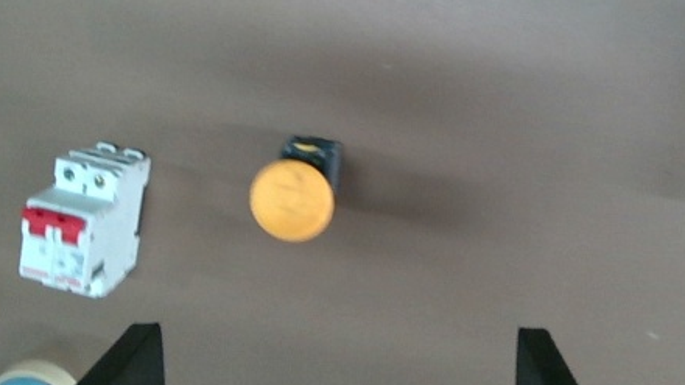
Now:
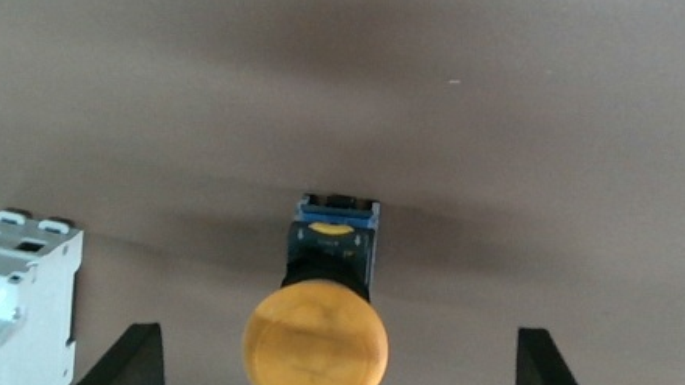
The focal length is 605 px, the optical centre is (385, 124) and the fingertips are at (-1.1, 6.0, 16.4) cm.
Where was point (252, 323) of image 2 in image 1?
[256, 179]
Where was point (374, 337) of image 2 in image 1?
[324, 192]
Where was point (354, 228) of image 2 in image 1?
[320, 148]
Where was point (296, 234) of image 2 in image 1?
[285, 148]
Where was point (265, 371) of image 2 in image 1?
[262, 208]
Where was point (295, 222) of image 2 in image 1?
[285, 143]
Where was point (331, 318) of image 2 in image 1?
[301, 180]
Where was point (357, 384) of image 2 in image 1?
[314, 218]
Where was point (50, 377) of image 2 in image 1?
[125, 253]
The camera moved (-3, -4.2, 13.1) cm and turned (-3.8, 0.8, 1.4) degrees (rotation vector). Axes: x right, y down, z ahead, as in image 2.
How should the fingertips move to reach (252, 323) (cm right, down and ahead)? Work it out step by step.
Match in image 1: (256, 179)
Lens distortion: small
Without the rotation = (256, 179) rotated by (3.8, -0.8, -1.4) degrees = (249, 142)
Parallax in y = 142 - 323 = -181 px
Pixels from centre = 142 - 124 = 18 px
Depth = (focal length * move down - pixels from centre * move ahead) / parallax = (605 * (-4.2) - 18 * 13.1) / (-181) = (-2541 - 235.8) / (-181) = -2776.8 / (-181) = 15.3 cm
Right of the camera = (x - centre x) * depth / focal length = (252 - 385) * 15.3 / 605 = -3.4 cm
Down from the camera = (y - centre y) * depth / focal length = (323 - 124) * 15.3 / 605 = 5.0 cm
From the fingertips = (right, down, depth) - fingertips = (-3.4, 5.0, 15.3) - (-1.1, 6.0, 16.4) = (-2.3, -1.0, -1.1) cm
Between the fingers? maybe
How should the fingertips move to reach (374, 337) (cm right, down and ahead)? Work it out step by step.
Match in image 1: (324, 192)
Lens distortion: small
Without the rotation = (324, 192) rotated by (3.8, -0.8, -1.4) degrees = (317, 153)
Parallax in y = 153 - 337 = -184 px
Pixels from centre = 153 - 124 = 29 px
Depth = (focal length * move down - pixels from centre * move ahead) / parallax = (605 * (-4.2) - 29 * 13.1) / (-184) = (-2541 - 379.9) / (-184) = -2920.9 / (-184) = 15.9 cm
Right of the camera = (x - centre x) * depth / focal length = (374 - 385) * 15.9 / 605 = -0.3 cm
Down from the camera = (y - centre y) * depth / focal length = (337 - 124) * 15.9 / 605 = 5.6 cm
From the fingertips = (right, down, depth) - fingertips = (-0.3, 5.6, 15.9) - (-1.1, 6.0, 16.4) = (0.8, -0.4, -0.5) cm
Between the fingers? yes
